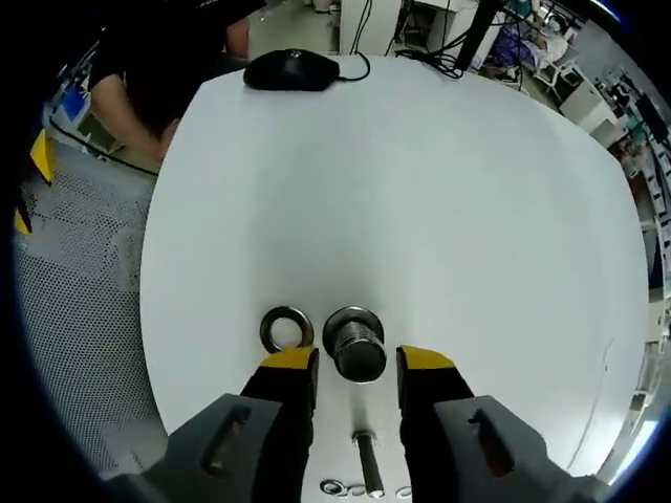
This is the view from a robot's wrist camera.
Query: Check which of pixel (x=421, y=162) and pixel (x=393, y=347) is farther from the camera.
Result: Pixel (x=421, y=162), I'd say.
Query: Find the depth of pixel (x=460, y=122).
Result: Somewhere near 7.5 inches.
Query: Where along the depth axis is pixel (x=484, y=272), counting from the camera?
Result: I'd estimate 6.1 inches.
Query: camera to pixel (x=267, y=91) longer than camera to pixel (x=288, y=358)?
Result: yes
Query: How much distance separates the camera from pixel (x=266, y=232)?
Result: It's roughly 6.2 inches from the lens.
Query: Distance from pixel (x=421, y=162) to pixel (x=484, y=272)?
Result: roughly 4.2 inches
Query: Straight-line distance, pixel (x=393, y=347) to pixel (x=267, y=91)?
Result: I get 11.1 inches.
